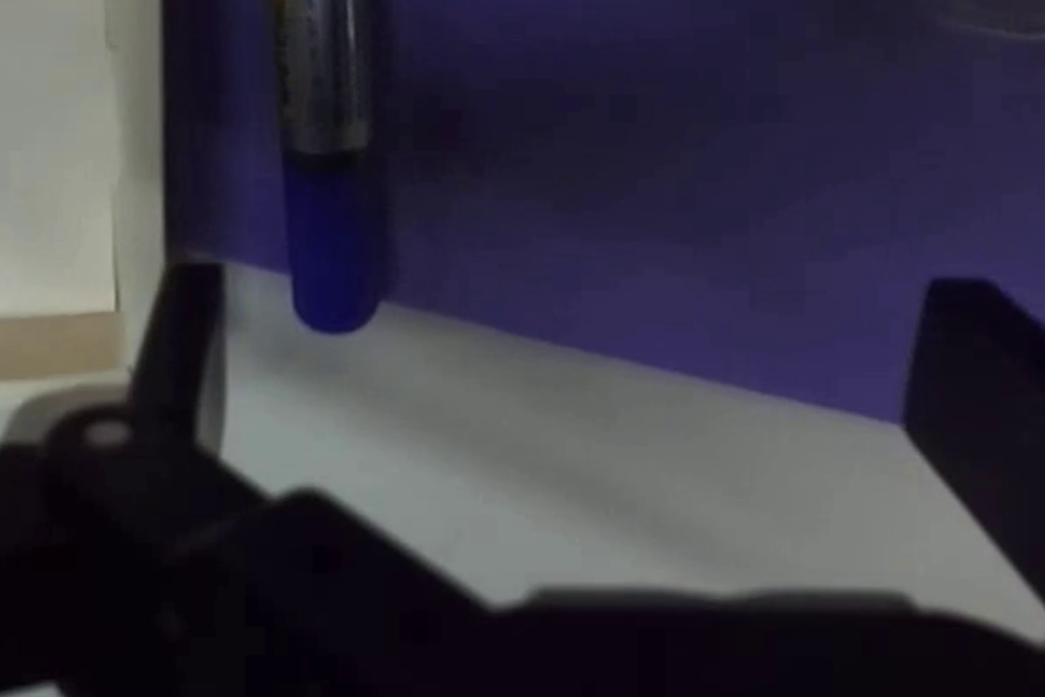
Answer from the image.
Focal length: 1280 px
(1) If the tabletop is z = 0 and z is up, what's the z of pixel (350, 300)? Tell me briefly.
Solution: Its height is 15 millimeters.
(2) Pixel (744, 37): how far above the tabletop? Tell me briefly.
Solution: Its height is 0 millimeters.
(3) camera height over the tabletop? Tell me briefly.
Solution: It's 236 millimeters up.
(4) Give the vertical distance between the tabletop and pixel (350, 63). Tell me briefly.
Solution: Its height is 16 millimeters.
